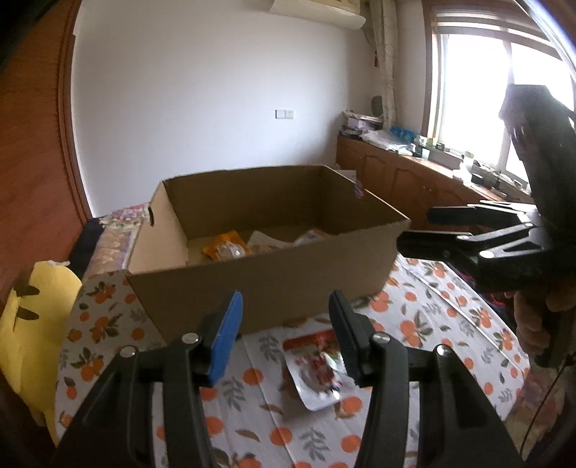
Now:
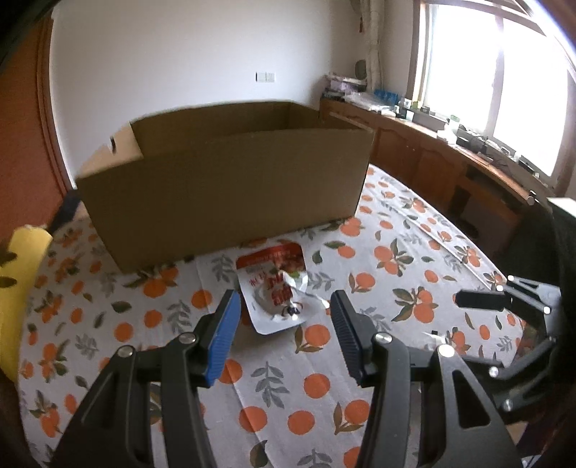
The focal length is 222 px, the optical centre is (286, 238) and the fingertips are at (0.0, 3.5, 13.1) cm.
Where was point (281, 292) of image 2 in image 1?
[325, 374]
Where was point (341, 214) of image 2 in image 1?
[372, 291]
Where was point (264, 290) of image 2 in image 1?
[309, 371]
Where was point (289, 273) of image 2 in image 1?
[329, 354]
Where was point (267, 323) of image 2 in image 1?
[314, 399]
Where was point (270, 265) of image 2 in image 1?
[314, 348]
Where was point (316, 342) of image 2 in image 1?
[351, 410]
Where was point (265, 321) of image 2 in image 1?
[312, 398]
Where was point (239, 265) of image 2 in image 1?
[285, 347]
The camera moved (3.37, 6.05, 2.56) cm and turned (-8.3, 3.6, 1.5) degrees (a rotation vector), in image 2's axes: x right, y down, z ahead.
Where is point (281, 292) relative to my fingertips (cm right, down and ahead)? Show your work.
Match in image 1: (325, 374)
Lens distortion: too large to triangulate
Depth ≈ 18.3 cm
Right of the camera = (x − centre x) × depth ÷ focal length = (281 − 286) × 18.3 ÷ 222 = -0.4 cm
Down from the camera = (y − centre y) × depth ÷ focal length = (292 − 238) × 18.3 ÷ 222 = 4.5 cm
Offset = (right, down, depth) − fingertips = (-0.4, 4.5, 18.3) − (0.0, 3.5, 13.1) = (-0.4, 1.0, 5.2) cm
Would the fingertips close on that exact spot? no
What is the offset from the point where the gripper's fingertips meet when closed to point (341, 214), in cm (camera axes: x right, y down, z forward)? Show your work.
Match in image 1: (372, 291)
Lens distortion: too large to triangulate
Depth ≈ 28.5 cm
Right of the camera ≈ 7.3 cm
Down from the camera ≈ -3.2 cm
Offset = (right, down, depth) − fingertips = (7.3, -3.2, 28.5) − (0.0, 3.5, 13.1) = (7.3, -6.7, 15.4) cm
Would the fingertips close on that exact spot? no
